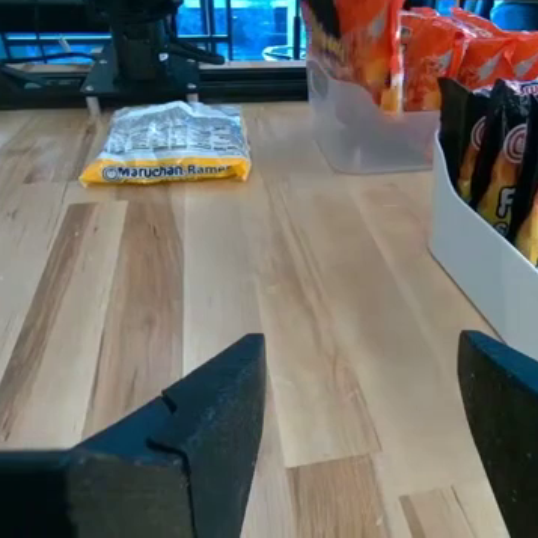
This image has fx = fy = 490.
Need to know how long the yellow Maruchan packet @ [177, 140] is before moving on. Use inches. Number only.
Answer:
4.7
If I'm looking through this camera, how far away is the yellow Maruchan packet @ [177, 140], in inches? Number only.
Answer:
16.2
